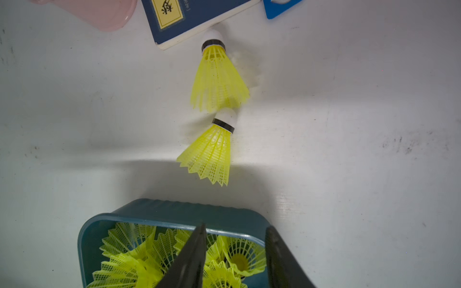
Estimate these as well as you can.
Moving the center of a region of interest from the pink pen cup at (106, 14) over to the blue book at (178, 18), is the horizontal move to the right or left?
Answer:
right
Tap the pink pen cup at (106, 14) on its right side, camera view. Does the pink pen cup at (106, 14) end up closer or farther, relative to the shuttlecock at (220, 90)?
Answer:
farther
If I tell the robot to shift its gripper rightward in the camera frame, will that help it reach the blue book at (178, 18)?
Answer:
no
